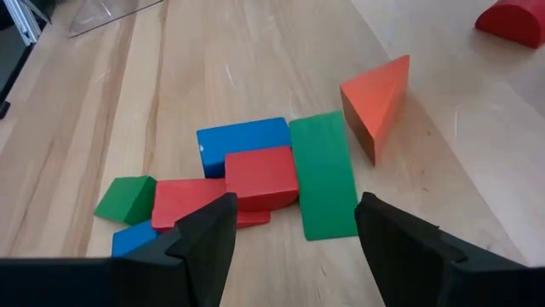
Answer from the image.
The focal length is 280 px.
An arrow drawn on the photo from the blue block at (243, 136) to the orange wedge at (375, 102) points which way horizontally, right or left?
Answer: right
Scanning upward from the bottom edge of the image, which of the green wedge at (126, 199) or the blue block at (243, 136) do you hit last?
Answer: the blue block
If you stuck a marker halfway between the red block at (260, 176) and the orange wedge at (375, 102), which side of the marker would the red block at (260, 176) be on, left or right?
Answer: left
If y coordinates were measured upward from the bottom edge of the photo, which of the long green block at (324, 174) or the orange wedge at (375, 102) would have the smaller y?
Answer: the long green block
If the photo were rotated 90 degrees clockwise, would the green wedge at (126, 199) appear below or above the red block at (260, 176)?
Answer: above
